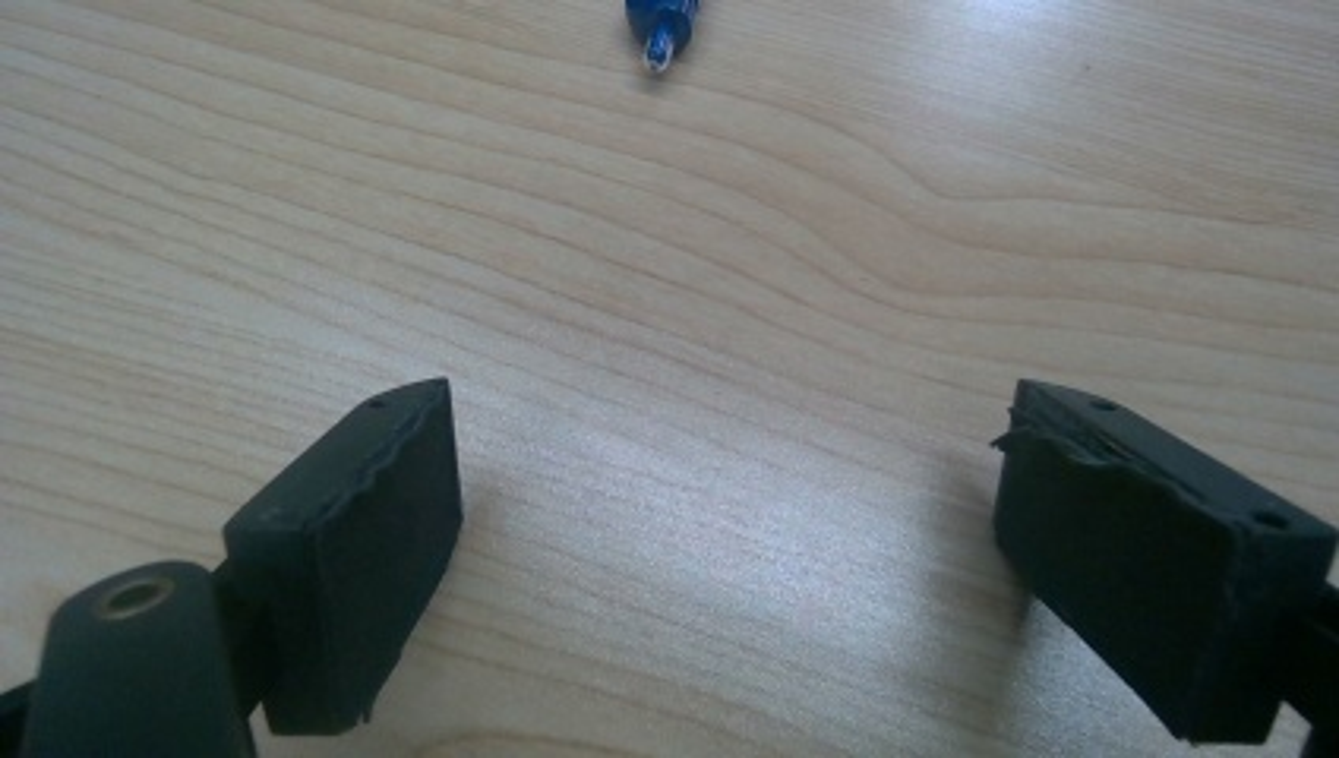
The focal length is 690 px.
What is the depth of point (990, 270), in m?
0.125
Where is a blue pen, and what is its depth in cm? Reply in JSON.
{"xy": [652, 33], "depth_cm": 14.9}
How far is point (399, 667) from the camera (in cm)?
9.4
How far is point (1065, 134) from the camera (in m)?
0.141
